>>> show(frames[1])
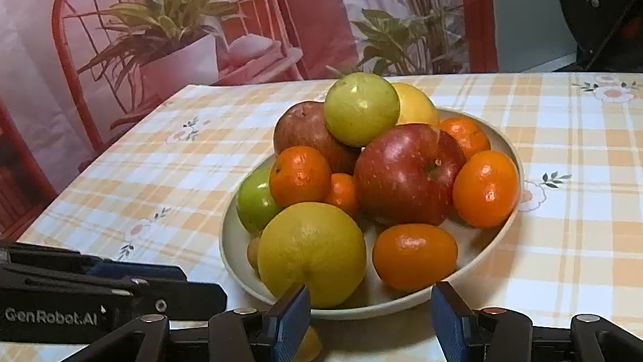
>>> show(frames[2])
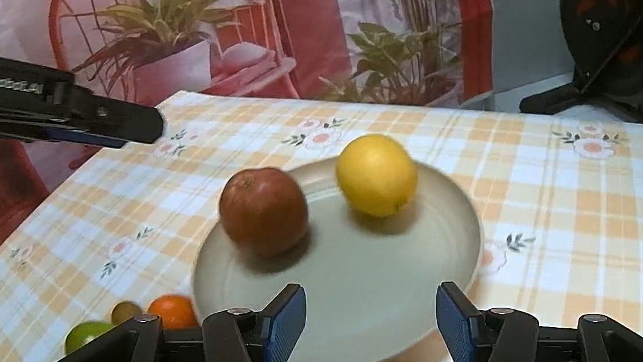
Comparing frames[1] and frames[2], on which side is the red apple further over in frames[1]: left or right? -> right
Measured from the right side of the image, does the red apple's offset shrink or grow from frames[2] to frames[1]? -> shrink
